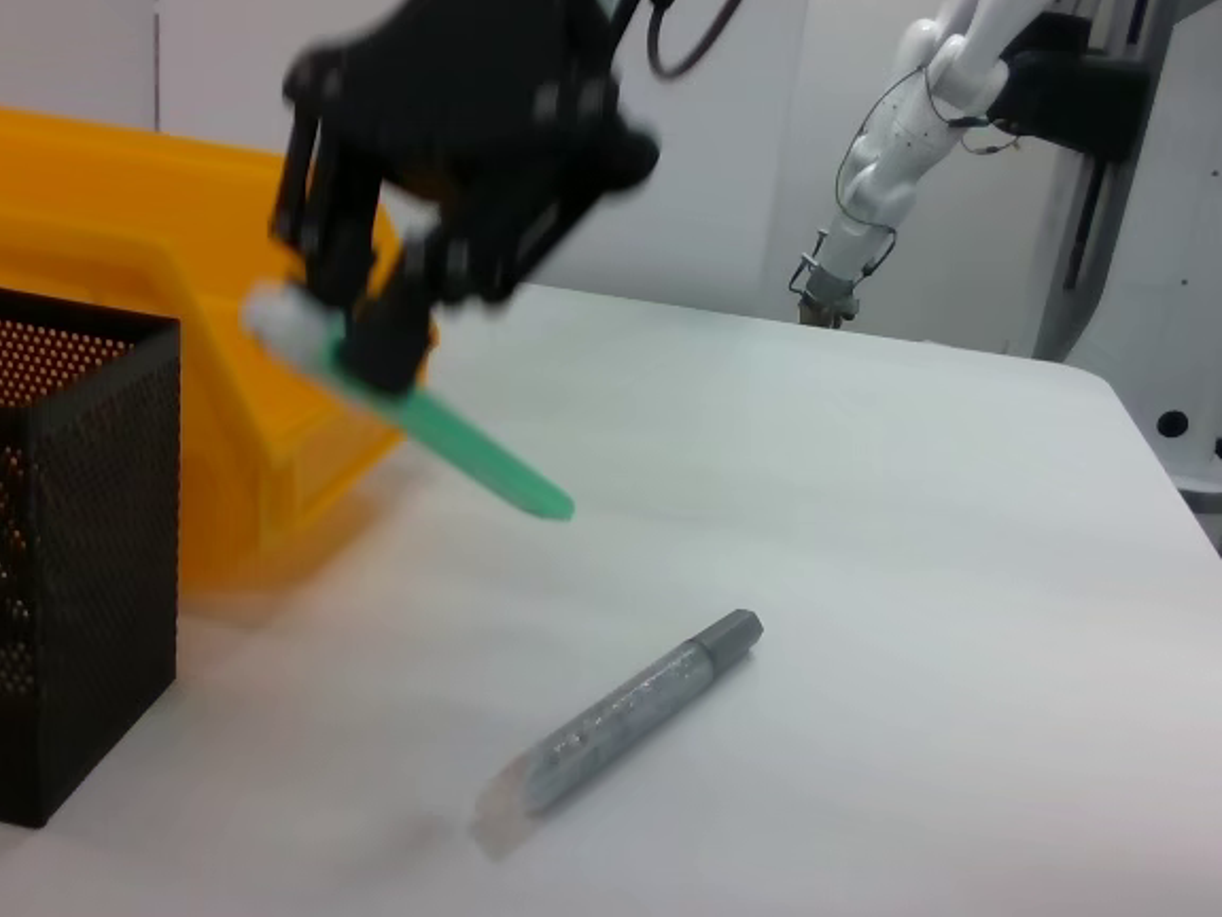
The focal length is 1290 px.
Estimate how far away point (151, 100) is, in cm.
83.6
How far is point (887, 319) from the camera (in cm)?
238.7
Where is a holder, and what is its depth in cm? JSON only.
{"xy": [15, 533], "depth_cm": 28.4}
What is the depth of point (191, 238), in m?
0.508
